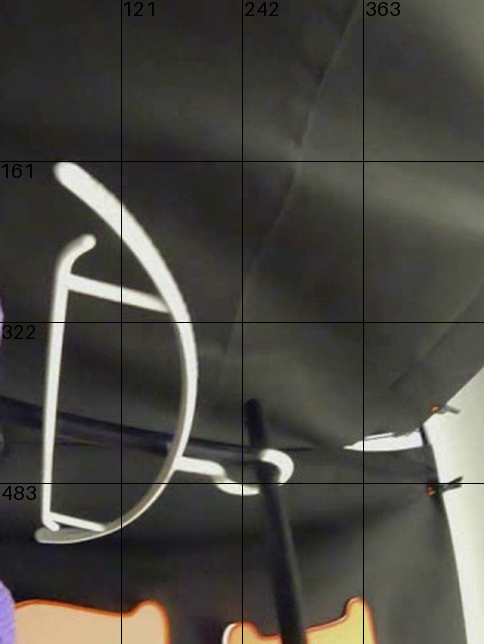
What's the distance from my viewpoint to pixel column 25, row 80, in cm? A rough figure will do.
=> ~34 cm
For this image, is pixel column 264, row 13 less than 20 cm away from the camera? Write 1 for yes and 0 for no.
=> 0
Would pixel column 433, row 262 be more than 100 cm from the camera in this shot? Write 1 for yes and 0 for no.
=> 0
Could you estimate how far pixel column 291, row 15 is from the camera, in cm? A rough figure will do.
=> ~34 cm
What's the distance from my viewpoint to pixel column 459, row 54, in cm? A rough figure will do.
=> ~38 cm
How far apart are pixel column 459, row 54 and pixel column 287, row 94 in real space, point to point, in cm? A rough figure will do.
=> ~21 cm
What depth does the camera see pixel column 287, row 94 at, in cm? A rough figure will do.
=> ~40 cm
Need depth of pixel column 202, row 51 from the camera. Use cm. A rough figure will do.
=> ~36 cm
